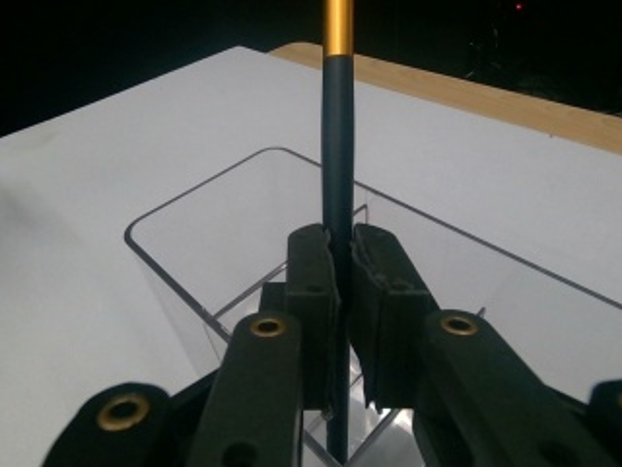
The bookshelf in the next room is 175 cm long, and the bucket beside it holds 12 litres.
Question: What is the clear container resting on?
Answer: The clear container is resting on a white surface.

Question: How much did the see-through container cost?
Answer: Can't tell from the photo.

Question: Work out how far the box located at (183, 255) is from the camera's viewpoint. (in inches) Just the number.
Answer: 5.5

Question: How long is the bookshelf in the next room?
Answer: The bookshelf in the next room is 175 cm long.

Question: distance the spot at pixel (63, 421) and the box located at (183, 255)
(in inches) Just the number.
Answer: 4.4

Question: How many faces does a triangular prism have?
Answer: Five faces.

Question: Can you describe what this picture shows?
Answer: A dark gripper holds an upright dark stick with a gold-coloured upper part over a see-through container on a white surface.

